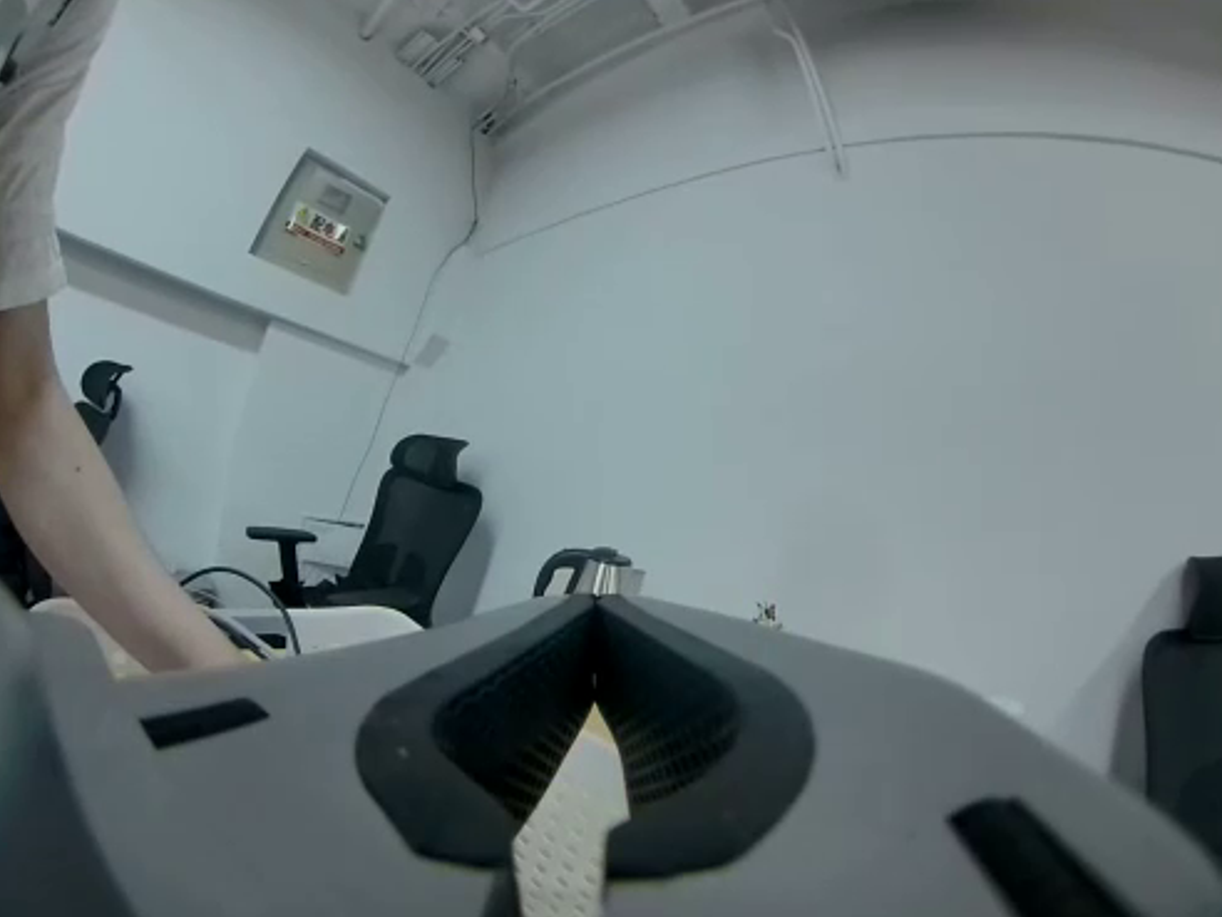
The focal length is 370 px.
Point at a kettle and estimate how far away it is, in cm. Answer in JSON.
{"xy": [602, 572], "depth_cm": 69.2}
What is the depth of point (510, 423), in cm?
132.1
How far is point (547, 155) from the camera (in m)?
1.621
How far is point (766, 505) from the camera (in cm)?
76.2
